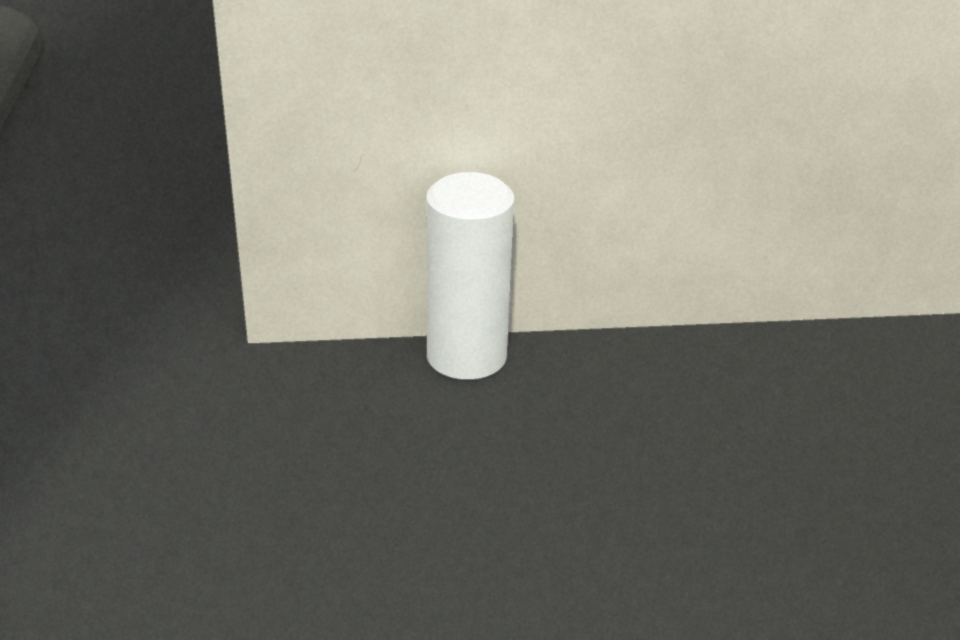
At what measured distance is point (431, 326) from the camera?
0.923 feet

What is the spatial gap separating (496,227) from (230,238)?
0.095m

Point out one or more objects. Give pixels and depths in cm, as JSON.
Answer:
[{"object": "cylinder", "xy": [468, 274], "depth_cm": 26.8}]

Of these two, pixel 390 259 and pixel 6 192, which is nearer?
pixel 390 259

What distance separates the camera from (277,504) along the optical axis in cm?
25.3

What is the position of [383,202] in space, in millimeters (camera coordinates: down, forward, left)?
(-25, 277, 21)

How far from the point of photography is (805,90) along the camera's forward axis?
271 millimetres

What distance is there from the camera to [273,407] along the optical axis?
0.277 metres

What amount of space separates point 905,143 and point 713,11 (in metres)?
0.057

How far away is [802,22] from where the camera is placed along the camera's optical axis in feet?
0.860

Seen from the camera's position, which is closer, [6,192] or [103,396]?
[103,396]

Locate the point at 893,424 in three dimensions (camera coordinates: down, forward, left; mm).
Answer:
(22, 277, -89)

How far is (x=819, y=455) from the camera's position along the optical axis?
26.9 cm

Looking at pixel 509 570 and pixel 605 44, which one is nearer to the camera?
pixel 509 570

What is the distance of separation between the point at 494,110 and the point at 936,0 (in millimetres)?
93

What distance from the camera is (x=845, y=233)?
294 millimetres

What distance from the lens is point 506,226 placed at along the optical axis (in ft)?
0.872

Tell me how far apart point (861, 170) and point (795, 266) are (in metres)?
0.027
